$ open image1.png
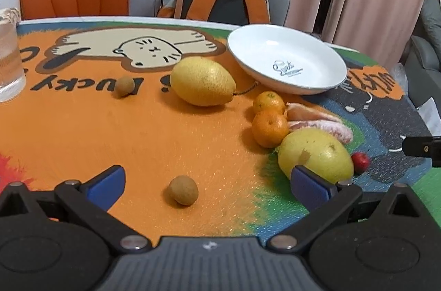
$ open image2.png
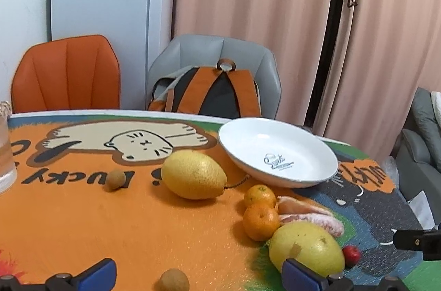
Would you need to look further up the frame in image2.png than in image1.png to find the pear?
No.
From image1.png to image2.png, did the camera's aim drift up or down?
Up.
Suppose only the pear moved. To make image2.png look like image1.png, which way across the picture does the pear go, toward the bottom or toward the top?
Toward the top.
